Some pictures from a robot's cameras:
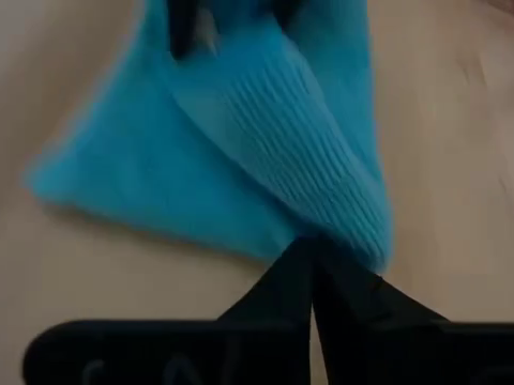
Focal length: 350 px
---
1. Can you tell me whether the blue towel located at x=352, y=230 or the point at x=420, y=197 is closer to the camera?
blue towel located at x=352, y=230
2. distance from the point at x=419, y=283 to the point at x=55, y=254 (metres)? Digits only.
0.125
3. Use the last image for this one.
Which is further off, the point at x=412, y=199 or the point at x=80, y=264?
point at x=412, y=199
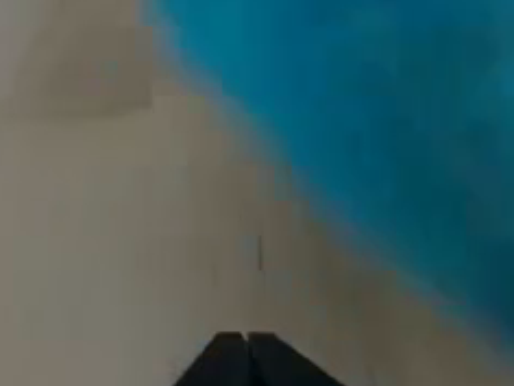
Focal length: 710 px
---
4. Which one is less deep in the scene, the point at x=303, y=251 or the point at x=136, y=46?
point at x=303, y=251
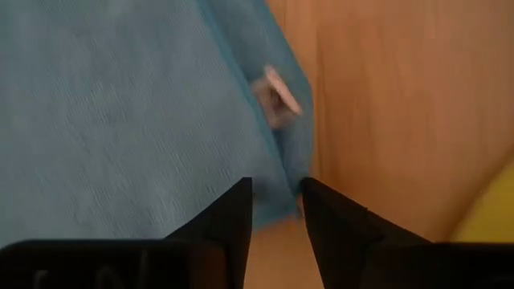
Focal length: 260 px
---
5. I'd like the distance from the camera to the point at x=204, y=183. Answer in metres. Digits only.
0.118
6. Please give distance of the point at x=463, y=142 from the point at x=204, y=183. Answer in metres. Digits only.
0.113
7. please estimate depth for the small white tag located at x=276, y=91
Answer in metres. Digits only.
0.113
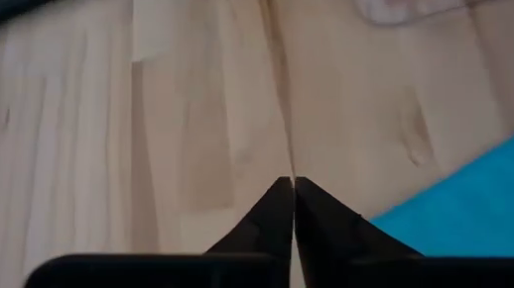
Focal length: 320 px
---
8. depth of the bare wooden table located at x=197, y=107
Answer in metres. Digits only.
0.269
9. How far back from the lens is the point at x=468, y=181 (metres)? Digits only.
0.186
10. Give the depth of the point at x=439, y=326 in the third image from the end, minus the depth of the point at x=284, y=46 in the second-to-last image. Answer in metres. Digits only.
0.046
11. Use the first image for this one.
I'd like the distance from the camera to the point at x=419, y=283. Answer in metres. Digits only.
0.127
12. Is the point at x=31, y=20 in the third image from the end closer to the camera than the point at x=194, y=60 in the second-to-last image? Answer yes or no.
no
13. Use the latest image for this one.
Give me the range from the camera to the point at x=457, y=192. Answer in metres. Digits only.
0.186
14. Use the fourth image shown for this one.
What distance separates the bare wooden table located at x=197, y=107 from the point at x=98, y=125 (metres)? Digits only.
0.106
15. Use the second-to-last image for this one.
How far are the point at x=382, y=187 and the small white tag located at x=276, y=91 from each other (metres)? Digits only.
0.062
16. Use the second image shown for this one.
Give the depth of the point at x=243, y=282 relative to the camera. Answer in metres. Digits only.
0.171
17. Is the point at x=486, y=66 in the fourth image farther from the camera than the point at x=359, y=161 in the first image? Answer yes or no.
yes
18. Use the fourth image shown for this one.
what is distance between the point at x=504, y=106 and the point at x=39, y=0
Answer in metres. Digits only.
0.469
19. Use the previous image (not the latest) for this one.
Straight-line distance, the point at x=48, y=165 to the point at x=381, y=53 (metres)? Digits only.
0.163
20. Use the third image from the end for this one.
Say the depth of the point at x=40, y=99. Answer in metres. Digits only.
0.223
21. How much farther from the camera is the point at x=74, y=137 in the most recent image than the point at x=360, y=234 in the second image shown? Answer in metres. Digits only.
0.137
